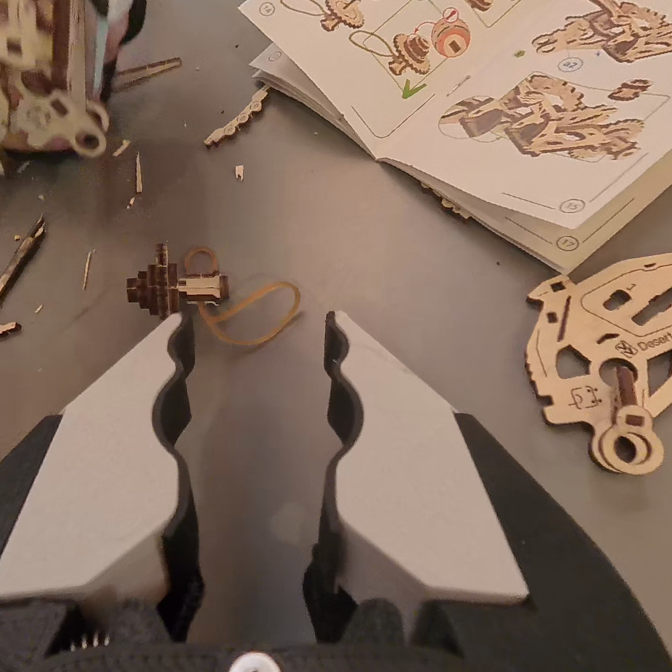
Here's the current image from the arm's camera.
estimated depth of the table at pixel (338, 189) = 0.20 m
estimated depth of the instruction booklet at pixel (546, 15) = 0.22 m
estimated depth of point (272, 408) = 0.17 m
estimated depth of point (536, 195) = 0.17 m
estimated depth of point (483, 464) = 0.09 m
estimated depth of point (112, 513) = 0.07 m
